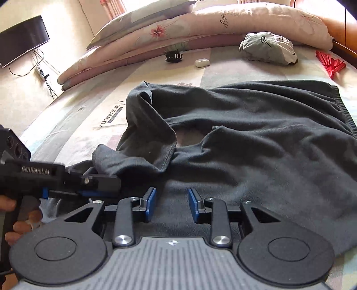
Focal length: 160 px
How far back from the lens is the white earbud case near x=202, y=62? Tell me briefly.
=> Roughly 48.8 centimetres.
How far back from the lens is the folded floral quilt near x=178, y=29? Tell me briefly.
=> Roughly 62.1 centimetres.
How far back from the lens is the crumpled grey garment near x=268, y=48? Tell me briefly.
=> Roughly 36.8 centimetres.
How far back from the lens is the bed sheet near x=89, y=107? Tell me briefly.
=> Roughly 54.4 centimetres.
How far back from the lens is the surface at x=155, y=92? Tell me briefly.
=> Roughly 32.8 centimetres.
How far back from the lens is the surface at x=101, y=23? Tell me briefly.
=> Roughly 186.2 centimetres.
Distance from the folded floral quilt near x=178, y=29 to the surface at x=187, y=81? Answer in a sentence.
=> It comes to 41.3 centimetres.
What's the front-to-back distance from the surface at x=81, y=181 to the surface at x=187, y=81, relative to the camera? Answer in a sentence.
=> That's about 29.6 centimetres.
